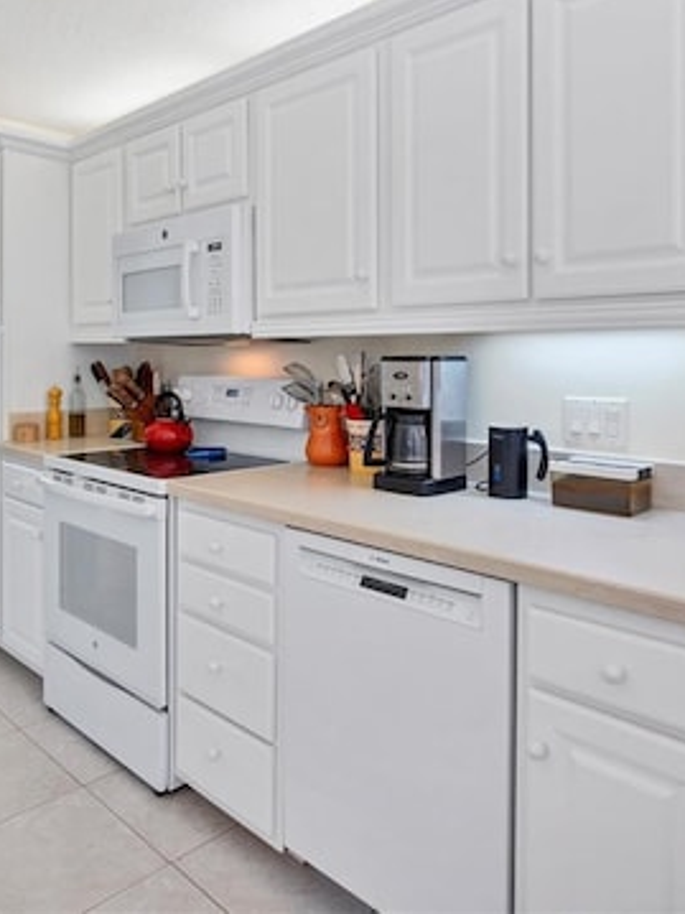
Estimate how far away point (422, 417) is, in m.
1.968
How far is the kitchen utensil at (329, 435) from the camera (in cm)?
237.7
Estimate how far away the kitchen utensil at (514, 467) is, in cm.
183.8
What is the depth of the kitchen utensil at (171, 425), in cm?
278.3
